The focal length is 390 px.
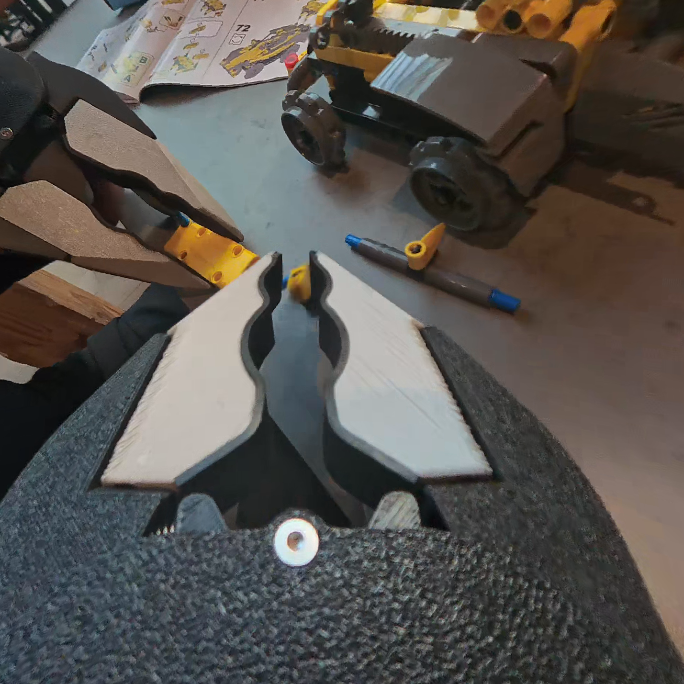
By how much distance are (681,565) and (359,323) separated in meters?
0.093

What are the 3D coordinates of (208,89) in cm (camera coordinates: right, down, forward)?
(-10.3, -19.5, 26.4)

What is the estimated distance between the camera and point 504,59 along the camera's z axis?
3.94 inches

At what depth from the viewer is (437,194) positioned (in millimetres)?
137

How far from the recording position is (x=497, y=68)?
100 millimetres

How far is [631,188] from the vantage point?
138 millimetres

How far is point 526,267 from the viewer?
0.463ft

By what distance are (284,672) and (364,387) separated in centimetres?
4.7

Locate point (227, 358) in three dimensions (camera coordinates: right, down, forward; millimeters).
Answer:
(-27, 3, 86)

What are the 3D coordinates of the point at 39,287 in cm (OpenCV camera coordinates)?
(-73.9, -13.6, 84.8)

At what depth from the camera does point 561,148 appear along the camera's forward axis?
114 millimetres

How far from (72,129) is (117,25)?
0.369 metres

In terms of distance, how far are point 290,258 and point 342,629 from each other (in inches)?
5.98

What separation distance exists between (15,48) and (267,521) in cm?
79.2

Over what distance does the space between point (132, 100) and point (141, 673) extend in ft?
1.296

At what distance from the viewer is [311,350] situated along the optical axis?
0.159 metres

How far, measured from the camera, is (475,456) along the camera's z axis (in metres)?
0.073

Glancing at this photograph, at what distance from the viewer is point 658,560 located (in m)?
0.108
